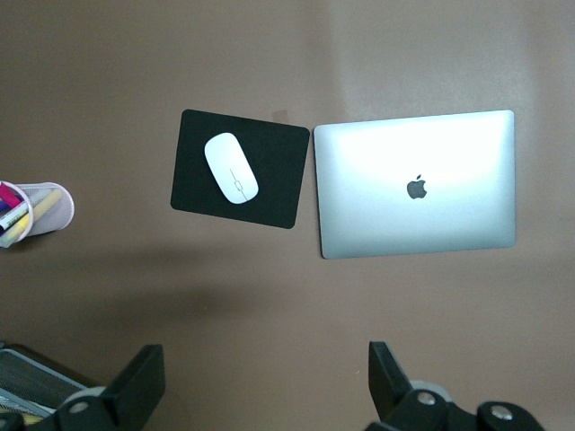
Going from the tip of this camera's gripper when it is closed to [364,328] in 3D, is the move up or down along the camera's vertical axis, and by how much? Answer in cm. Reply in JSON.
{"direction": "down", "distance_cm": 11.7}

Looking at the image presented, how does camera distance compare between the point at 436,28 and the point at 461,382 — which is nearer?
the point at 436,28

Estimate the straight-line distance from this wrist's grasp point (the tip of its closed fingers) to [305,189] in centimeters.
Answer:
40.5

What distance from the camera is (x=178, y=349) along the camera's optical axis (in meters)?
0.59

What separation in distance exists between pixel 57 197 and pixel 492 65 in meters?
0.70

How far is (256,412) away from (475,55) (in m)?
0.68

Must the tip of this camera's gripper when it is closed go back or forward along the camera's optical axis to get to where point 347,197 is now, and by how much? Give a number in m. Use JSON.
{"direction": "forward", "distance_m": 0.382}

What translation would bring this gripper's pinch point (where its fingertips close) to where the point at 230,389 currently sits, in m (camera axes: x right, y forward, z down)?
(-0.093, 0.433, 0.231)

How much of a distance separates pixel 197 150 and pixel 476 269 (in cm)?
48.5

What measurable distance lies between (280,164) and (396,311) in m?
0.30

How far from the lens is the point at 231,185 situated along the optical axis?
0.54 meters

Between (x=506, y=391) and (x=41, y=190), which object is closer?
(x=41, y=190)

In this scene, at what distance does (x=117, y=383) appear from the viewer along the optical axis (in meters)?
0.12

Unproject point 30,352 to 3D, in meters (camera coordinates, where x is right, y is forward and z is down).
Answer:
(-0.458, 0.607, 0.234)

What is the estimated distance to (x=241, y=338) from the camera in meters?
0.59

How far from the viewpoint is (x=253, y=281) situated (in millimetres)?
574

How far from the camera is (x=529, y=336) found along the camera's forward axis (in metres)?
0.56

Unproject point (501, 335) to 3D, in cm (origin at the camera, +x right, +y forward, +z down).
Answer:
(34.5, 56.3, 18.9)

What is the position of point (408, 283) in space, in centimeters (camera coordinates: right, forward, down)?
(19.1, 56.1, 10.3)

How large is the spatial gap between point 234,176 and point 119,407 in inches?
17.32

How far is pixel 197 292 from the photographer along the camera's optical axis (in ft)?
1.91

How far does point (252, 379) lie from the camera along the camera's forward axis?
59.3cm

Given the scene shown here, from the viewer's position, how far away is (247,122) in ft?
1.78

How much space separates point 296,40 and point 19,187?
0.47 metres
